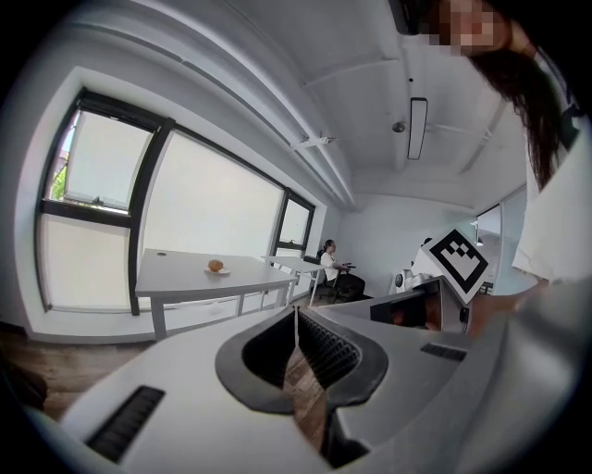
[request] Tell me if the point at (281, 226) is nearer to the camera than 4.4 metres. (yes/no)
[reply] Yes
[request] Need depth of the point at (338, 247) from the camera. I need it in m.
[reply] 3.27 metres
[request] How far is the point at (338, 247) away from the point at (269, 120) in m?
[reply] 2.87 metres
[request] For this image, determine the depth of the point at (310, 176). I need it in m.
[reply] 1.99 metres
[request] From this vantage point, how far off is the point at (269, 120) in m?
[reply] 0.99 metres
